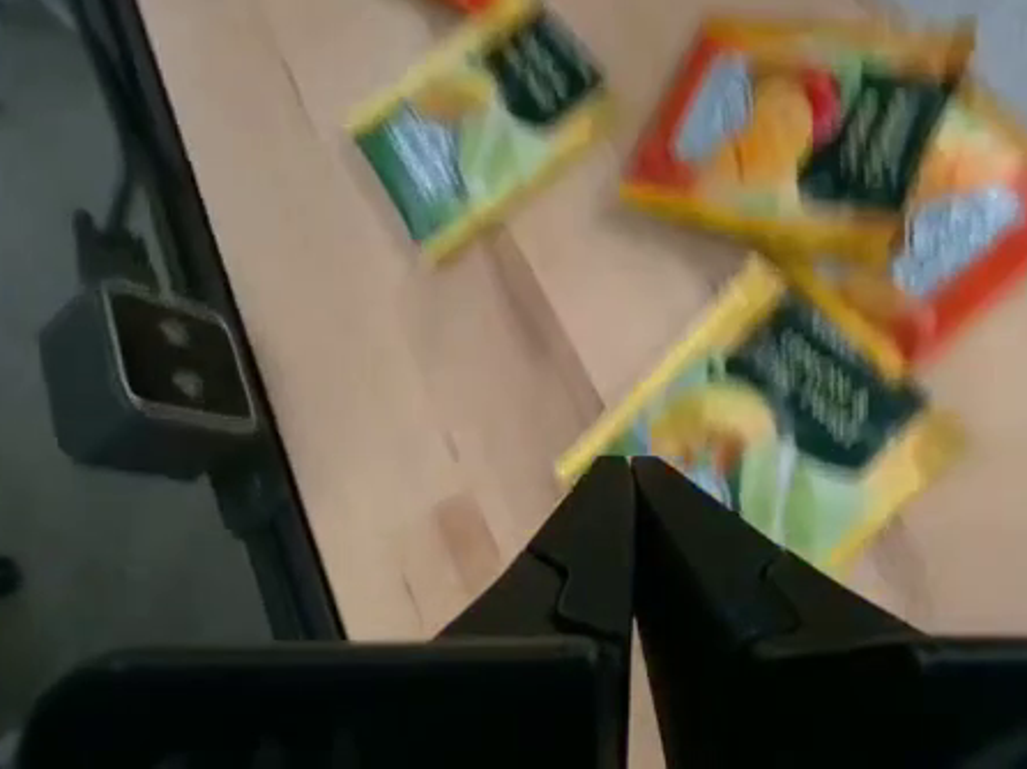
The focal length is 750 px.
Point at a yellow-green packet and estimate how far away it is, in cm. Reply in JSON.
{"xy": [809, 438], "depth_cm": 17.9}
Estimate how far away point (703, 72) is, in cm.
21.4
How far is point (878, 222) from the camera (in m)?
0.177
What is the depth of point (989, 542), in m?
0.164
